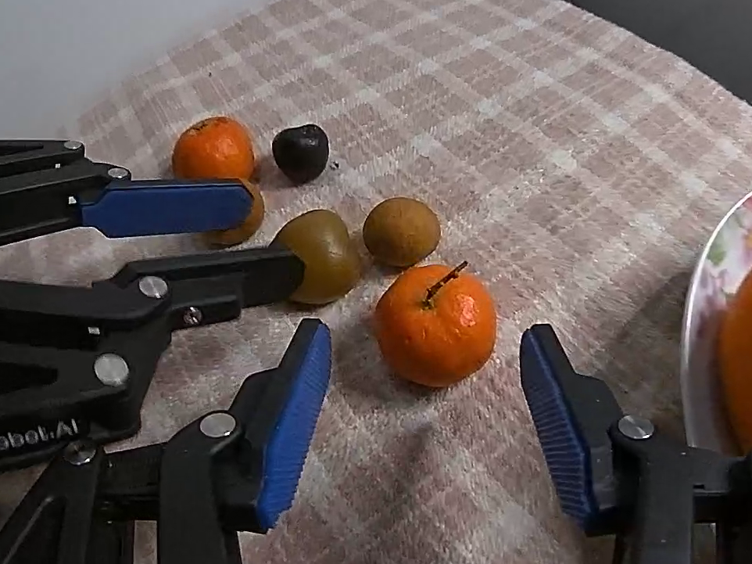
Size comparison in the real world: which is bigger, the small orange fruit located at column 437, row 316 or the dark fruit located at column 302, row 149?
small orange fruit

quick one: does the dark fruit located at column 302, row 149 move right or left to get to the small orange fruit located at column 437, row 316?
right

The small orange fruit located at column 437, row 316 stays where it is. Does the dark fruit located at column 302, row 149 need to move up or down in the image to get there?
down

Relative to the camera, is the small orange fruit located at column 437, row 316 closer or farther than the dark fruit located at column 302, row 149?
closer

